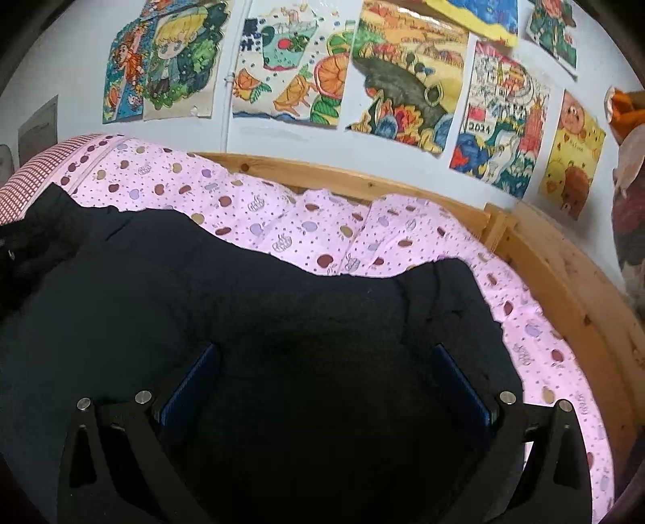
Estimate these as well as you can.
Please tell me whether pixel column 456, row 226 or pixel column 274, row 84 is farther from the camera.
pixel column 274, row 84
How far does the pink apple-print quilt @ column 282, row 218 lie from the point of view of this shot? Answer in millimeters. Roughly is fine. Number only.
304
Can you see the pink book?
no
